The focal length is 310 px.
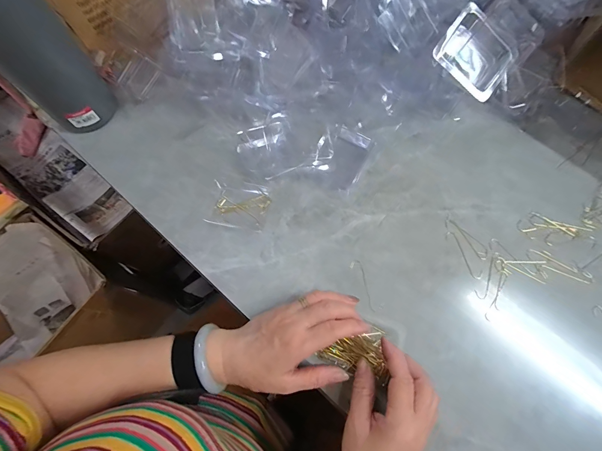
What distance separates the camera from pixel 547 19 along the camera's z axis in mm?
402

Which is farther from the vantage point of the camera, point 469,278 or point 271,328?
point 469,278

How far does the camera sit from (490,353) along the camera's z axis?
34.2 cm

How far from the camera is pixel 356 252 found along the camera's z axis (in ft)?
1.240

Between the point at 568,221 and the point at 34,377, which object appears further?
the point at 568,221

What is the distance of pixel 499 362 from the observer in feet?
1.115

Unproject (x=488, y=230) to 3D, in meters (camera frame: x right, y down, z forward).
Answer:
(0.238, 0.007, 0.392)

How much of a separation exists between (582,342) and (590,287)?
0.066m

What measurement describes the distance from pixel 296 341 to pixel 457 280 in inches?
8.37

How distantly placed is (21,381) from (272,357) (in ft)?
0.730

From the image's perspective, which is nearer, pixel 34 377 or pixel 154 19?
pixel 34 377

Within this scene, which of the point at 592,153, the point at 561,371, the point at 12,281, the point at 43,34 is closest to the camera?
the point at 561,371

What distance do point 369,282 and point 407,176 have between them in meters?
0.155

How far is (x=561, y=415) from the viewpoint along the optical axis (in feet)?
1.074

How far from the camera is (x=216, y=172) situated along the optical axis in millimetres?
410

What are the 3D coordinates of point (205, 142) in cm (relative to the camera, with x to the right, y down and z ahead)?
(-13.2, -11.5, 42.6)

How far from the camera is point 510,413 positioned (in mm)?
323

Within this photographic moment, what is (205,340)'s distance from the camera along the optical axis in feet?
1.029

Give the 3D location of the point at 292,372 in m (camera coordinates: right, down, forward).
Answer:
(-0.008, 0.140, 0.294)

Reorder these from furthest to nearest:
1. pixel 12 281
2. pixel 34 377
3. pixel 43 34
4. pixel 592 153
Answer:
pixel 12 281
pixel 592 153
pixel 43 34
pixel 34 377

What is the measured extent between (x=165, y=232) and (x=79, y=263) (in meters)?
0.785

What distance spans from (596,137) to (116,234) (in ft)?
3.107

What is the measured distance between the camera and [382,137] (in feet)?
1.409
